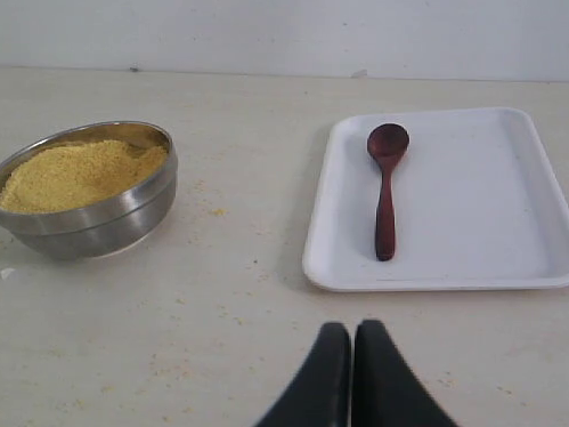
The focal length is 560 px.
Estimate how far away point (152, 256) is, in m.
0.440
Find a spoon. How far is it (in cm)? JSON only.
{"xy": [389, 138], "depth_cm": 52.9}
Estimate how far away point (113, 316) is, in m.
0.390
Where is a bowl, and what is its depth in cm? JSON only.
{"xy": [96, 230], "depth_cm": 40.1}
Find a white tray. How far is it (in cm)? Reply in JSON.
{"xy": [486, 223], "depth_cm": 43.8}
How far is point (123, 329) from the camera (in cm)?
38.0
